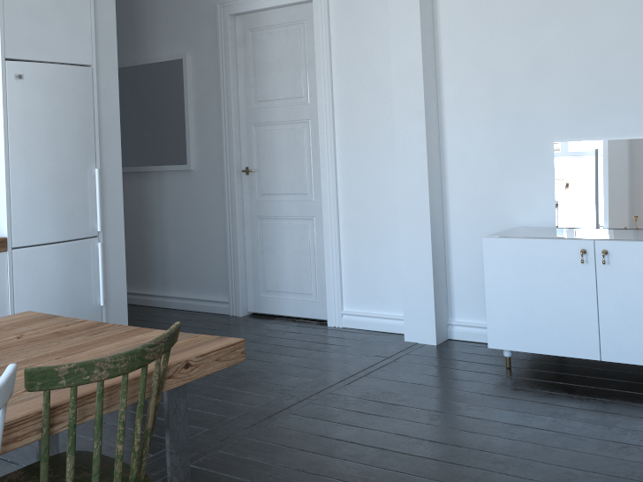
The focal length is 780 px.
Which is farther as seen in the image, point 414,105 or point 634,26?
point 414,105

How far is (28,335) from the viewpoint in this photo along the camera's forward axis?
2483mm

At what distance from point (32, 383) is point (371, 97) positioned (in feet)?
13.0

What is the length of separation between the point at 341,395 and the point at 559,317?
121cm

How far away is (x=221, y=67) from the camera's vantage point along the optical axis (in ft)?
19.6

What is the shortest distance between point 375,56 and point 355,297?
1.69m

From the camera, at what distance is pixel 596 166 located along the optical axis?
14.8 ft

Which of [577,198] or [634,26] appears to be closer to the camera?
[634,26]

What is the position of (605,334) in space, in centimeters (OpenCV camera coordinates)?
(144, 46, 409)

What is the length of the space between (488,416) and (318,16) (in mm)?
3028

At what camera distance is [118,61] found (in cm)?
664

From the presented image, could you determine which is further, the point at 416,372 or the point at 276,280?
the point at 276,280

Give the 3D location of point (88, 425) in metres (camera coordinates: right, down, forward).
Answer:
(-1.10, 0.87, 3.80)

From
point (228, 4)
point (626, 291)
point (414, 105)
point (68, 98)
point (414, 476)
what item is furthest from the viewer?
point (228, 4)

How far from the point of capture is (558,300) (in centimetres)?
420

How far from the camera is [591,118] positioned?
14.8 feet

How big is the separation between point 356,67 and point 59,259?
7.79 ft

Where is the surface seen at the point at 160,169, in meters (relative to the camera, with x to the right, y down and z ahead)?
(-1.35, -0.60, 6.46)

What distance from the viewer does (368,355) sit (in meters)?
4.87

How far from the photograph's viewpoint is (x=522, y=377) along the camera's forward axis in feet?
14.1

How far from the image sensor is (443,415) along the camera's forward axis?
3.77 metres

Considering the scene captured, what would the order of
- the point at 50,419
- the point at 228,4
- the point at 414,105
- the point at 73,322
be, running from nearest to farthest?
the point at 50,419, the point at 73,322, the point at 414,105, the point at 228,4

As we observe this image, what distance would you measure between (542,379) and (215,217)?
294 centimetres
